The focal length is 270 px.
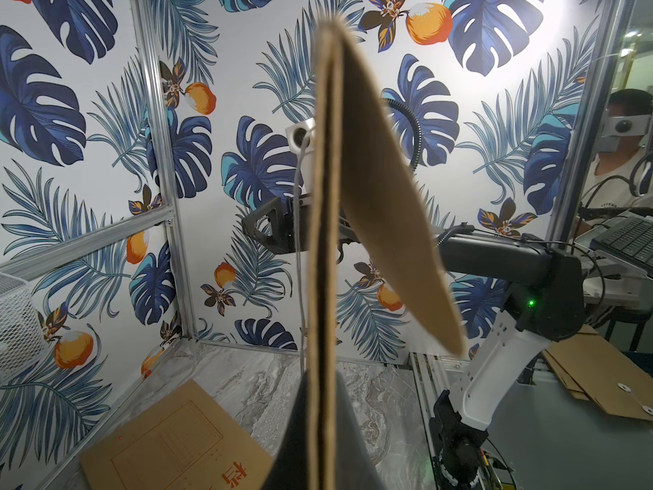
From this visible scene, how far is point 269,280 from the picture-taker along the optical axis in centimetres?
85.7

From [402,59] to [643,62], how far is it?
18.30 inches

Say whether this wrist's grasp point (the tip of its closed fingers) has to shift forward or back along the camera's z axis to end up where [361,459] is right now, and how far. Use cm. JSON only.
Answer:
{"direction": "back", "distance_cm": 3.5}

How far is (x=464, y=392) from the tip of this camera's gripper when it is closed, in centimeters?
51.2

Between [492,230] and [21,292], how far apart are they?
3.040ft

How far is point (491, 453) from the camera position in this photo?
23.33 inches

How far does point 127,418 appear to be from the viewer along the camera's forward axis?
2.139 feet

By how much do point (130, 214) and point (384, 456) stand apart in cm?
79.4

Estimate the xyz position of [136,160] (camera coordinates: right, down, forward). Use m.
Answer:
(-0.487, -0.204, 0.689)

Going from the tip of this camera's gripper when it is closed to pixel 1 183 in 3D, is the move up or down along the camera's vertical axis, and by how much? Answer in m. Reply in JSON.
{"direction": "up", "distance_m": 0.138}

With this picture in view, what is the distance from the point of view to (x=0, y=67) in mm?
407

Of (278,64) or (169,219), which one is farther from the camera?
(169,219)

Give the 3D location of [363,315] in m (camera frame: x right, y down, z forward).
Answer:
(0.110, 0.197, 0.844)

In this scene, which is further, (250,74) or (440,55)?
(250,74)

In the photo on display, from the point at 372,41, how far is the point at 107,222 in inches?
28.56

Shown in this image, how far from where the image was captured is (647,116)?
1.746 ft

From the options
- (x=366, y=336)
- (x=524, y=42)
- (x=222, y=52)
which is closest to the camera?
(x=524, y=42)

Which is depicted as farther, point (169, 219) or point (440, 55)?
point (169, 219)

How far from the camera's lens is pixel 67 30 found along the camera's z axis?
49.5 cm

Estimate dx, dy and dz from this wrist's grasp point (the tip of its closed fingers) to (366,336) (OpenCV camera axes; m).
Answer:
(0.123, 0.218, 0.768)

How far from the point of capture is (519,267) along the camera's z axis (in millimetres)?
390

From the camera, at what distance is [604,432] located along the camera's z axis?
65.7 cm

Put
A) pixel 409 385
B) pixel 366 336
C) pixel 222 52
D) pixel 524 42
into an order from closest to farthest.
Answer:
pixel 524 42, pixel 222 52, pixel 409 385, pixel 366 336

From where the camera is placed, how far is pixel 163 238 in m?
0.808

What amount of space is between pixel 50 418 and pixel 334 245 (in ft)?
2.562

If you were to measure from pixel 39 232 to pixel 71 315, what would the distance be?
0.173 m

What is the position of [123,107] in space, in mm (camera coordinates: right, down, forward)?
(-485, -307, 635)
